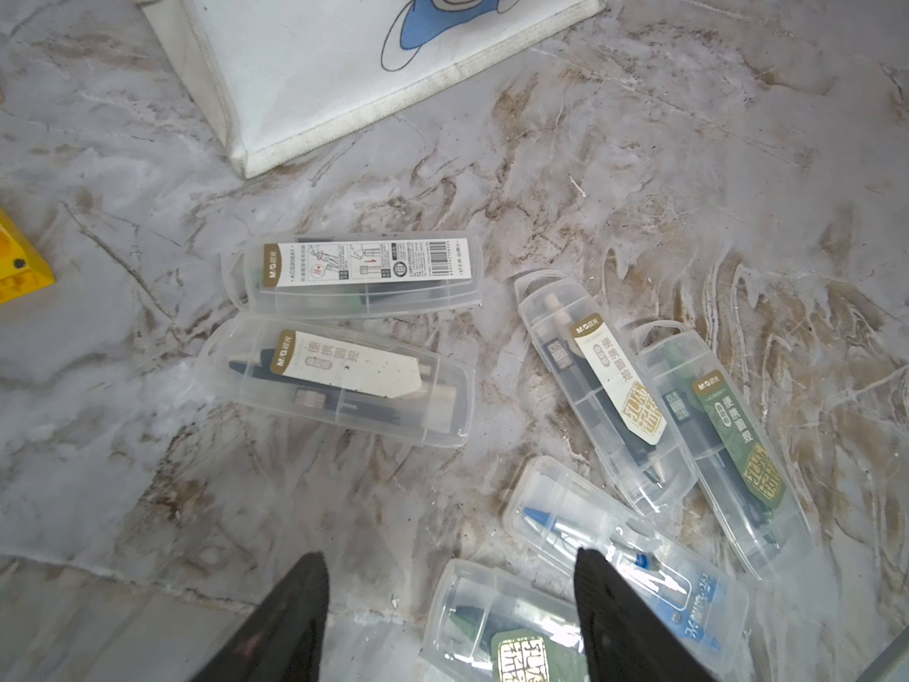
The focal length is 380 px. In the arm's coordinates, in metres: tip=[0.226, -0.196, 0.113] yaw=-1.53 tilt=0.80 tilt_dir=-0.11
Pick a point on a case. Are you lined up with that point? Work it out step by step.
Case: pixel (562, 515)
Going straight down, the gripper lands at: (424, 529)
Error right in the image ≈ 0.068 m
Error up in the image ≈ 0.005 m
Image right, in the arm's axes = (cos(yaw), sin(yaw)) = (cos(-1.53), sin(-1.53)) = (0.041, -0.999)
Image up, in the arm's axes = (-sin(yaw), cos(yaw)) = (0.999, 0.041)
Move = error right × image right + error up × image up = 0.068 × (0.041, -0.999) + 0.005 × (0.999, 0.041) = (0.008, -0.068) m
New position = tip + move = (0.226, -0.196) + (0.008, -0.068) = (0.234, -0.264) m
Distance to move = √(0.008² + (-0.068)²) = 0.068 m
Lined up (within 0.02 m)? 0.068 ≥ 0.02, so no
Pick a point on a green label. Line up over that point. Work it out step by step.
Green label: pixel (725, 410)
Going straight down, the gripper lands at: (424, 529)
Error right in the image ≈ 0.165 m
Error up in the image ≈ 0.056 m
Image right, in the arm's axes = (cos(yaw), sin(yaw)) = (cos(-1.53), sin(-1.53)) = (0.041, -0.999)
Image up, in the arm's axes = (-sin(yaw), cos(yaw)) = (0.999, 0.041)
Move = error right × image right + error up × image up = 0.165 × (0.041, -0.999) + 0.056 × (0.999, 0.041) = (0.063, -0.163) m
New position = tip + move = (0.226, -0.196) + (0.063, -0.163) = (0.289, -0.359) m
Distance to move = √(0.063² + (-0.163)²) = 0.175 m
Lined up to begin with (within 0.02 m)? 0.175 ≥ 0.02, so no
